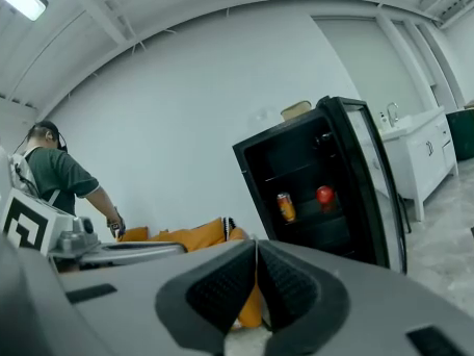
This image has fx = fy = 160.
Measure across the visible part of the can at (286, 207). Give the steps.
Actual size ≈ 13.2 cm
Edges: (280, 193), (292, 221)
Apparent size = √((292 − 280)² + (221 − 193)²) = 30 px
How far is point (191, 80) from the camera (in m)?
1.315
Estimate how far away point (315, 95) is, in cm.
134.9
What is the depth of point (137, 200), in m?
1.220
